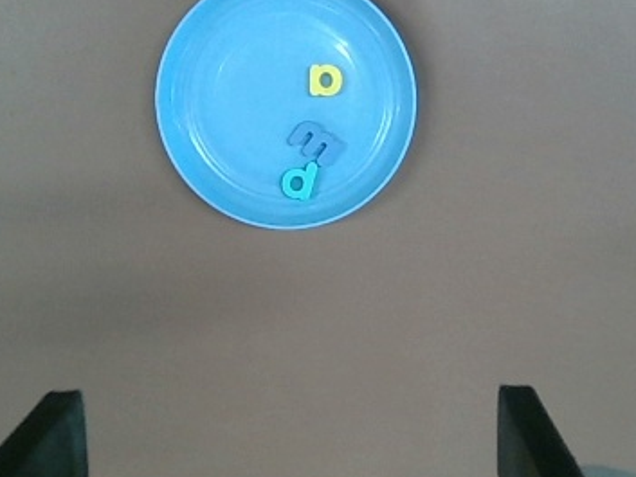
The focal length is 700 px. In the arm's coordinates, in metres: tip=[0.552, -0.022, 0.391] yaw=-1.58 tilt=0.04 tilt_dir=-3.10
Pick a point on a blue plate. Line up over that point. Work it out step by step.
Blue plate: pixel (287, 89)
Going straight down, the gripper lands at: (325, 154)
Gap right in the image ≈ -0.029 m
Gap up in the image ≈ 0.052 m
Image right, in the arm's axes = (cos(yaw), sin(yaw)) = (cos(-1.58), sin(-1.58)) = (-0.009, -1.000)
Image up, in the arm's axes = (-sin(yaw), cos(yaw)) = (1.000, -0.009)
Move = gap right · image right + gap up · image up = -0.029 · (-0.009, -1.000) + 0.052 · (1.000, -0.009) = (0.052, 0.029) m
New position = tip + move = (0.552, -0.022) + (0.052, 0.029) = (0.604, 0.007) m
Length of the move = √(0.052² + 0.029²) = 0.060 m
Lined up before the move (within 0.02 m)? 0.060 ≥ 0.02, so no
